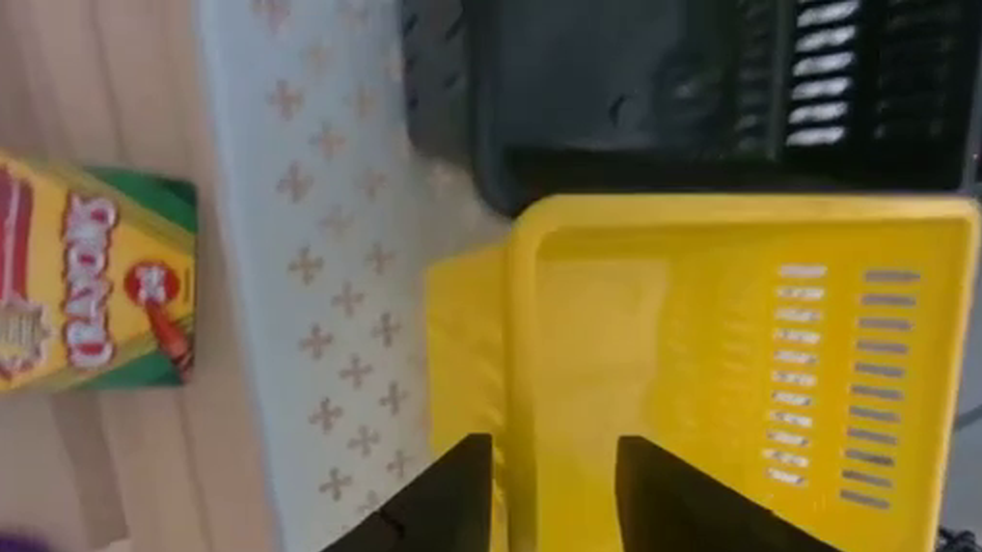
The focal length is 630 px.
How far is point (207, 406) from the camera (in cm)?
24.6
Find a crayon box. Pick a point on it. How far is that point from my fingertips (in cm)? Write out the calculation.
Where the fingertips would meet: at (567, 458), depth ≈ 10.9 cm
Crayon box: at (39, 273), depth ≈ 18.6 cm
Ahead = object depth - fingertip depth = 18.6 - 10.9 = 7.7 cm
Right of the fingertips ≈ -15.1 cm
Down from the fingertips ≈ -4.2 cm
Distance = sqrt(ahead^2 + right^2 + down^2) = sqrt(7.7^2 + (-15.1)^2 + (-4.2)^2) = 17.5 cm
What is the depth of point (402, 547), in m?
0.065
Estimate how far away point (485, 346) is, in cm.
10.5
